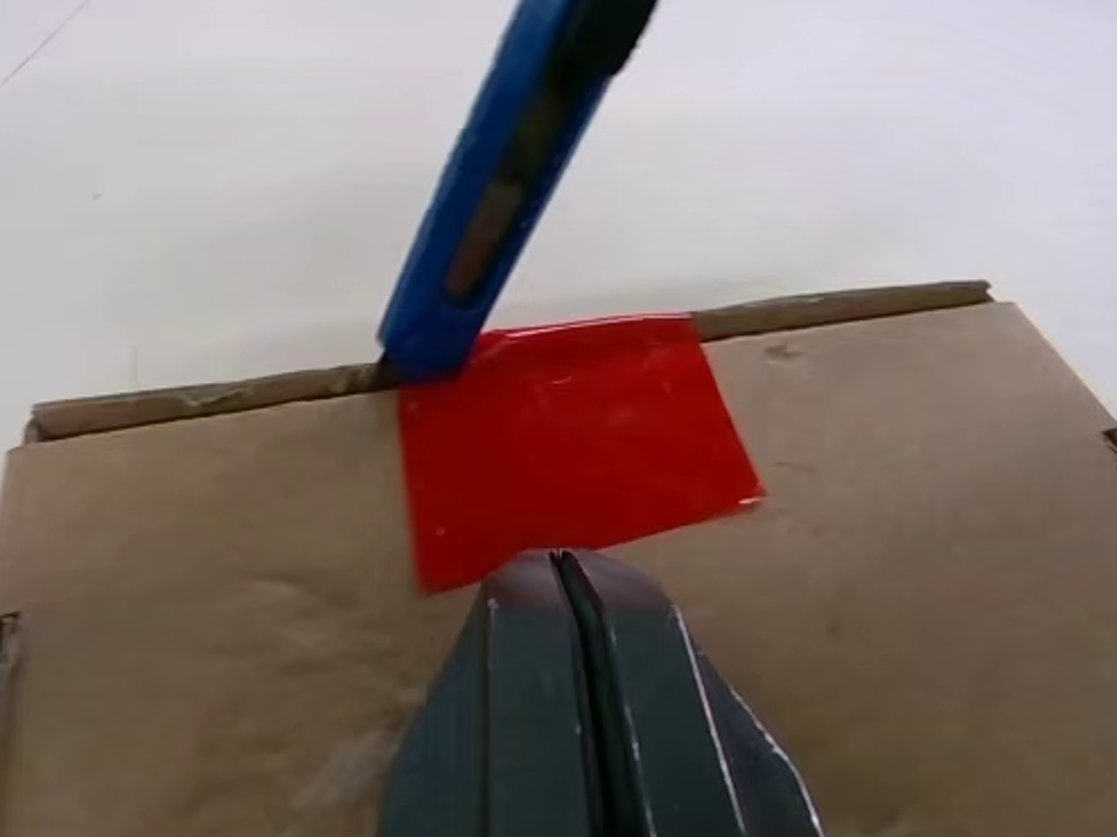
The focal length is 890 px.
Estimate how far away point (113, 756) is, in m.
0.090
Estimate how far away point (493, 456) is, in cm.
11.4
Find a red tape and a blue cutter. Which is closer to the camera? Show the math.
Red tape: at (581, 434), depth ≈ 11.8 cm
Blue cutter: at (572, 34), depth ≈ 8.0 cm
Depths: 8.0 < 11.8
Closer: blue cutter
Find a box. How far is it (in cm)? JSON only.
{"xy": [962, 610], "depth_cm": 10.7}
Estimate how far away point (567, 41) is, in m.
0.081
